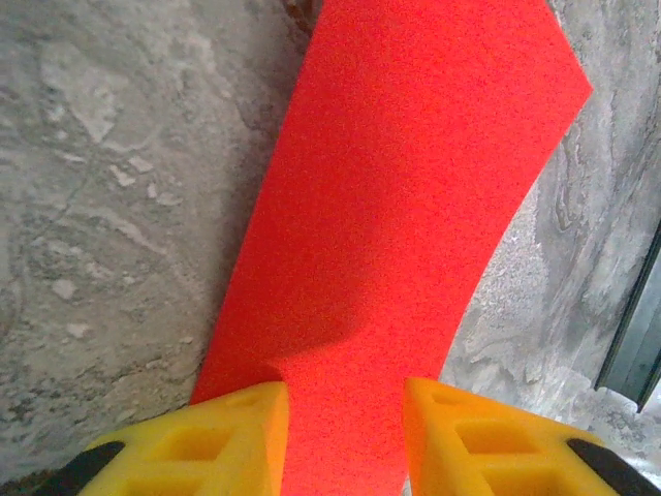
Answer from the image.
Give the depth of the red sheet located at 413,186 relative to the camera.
9.7 centimetres

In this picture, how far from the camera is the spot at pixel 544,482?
5.7 centimetres

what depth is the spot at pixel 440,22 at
8.2 centimetres

